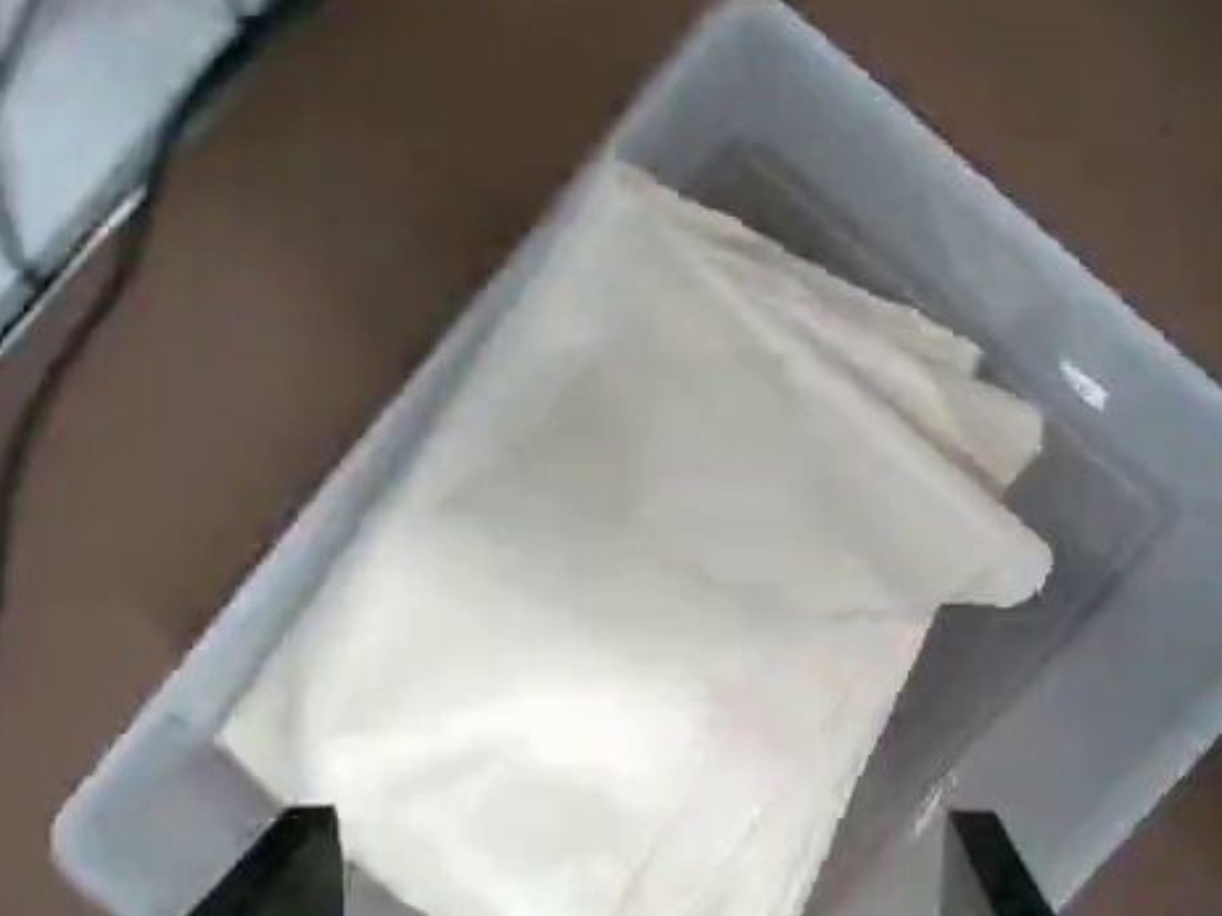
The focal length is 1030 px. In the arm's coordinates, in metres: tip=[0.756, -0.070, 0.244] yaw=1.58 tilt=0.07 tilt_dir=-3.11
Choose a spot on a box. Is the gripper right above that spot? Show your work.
Box: at (1059, 711)
Going straight down, the gripper lands at: (687, 629)
Error right in the picture ≈ 0.133 m
Error up in the picture ≈ -0.040 m
Picture right, in the arm's axes = (cos(yaw), sin(yaw)) = (cos(1.58), sin(1.58)) = (-0.009, 1.000)
Picture up, in the arm's axes = (-sin(yaw), cos(yaw)) = (-1.000, -0.009)
Move = error right × picture right + error up × picture up = 0.133 × (-0.009, 1.000) + (-0.040) × (-1.000, -0.009) = (0.039, 0.133) m
New position = tip + move = (0.756, -0.070) + (0.039, 0.133) = (0.795, 0.063) m
Distance to move = √(0.039² + 0.133²) = 0.139 m
Lined up (within 0.02 m)? 0.139 ≥ 0.02, so no
